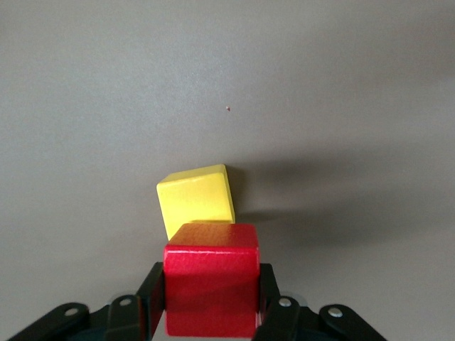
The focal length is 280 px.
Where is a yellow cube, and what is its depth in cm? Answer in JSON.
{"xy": [195, 200], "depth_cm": 19.7}
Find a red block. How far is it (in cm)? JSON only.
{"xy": [211, 287], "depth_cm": 14.4}
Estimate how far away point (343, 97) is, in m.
0.22
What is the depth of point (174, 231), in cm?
20.1
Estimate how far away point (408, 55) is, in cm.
21.7
